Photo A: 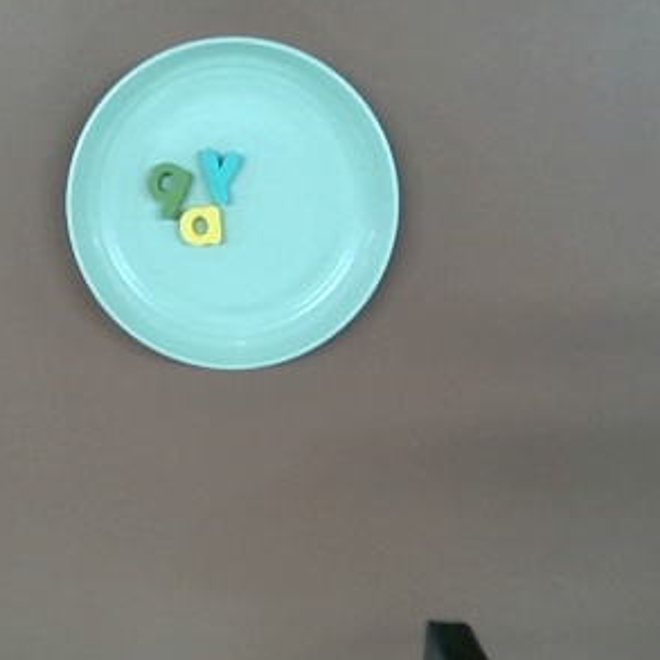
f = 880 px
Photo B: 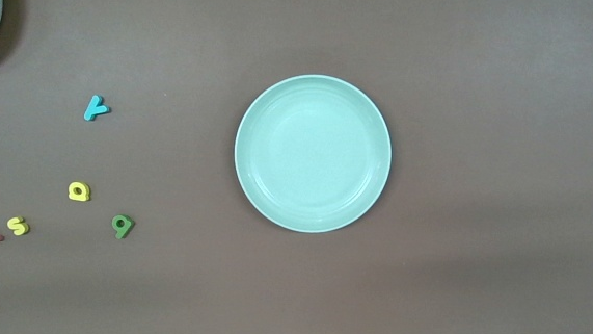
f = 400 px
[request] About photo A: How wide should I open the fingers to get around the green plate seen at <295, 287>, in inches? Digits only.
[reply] 7.9
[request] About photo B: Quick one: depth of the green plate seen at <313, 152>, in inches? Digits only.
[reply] 20.9
